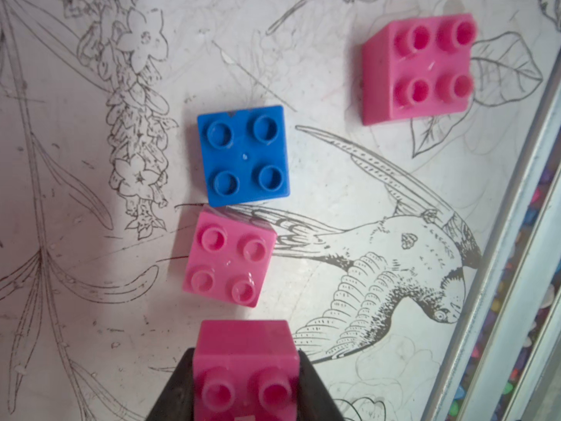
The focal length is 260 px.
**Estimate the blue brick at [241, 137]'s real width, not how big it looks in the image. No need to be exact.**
0.03 m

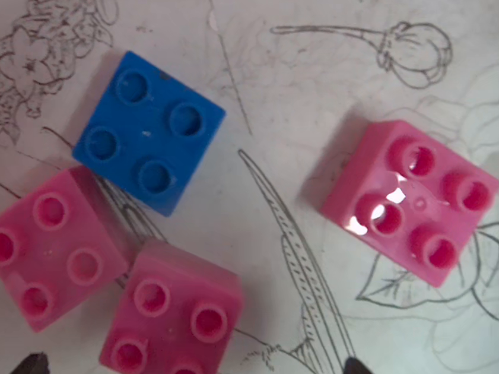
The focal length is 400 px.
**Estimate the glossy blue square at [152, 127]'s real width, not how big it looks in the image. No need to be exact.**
0.03 m

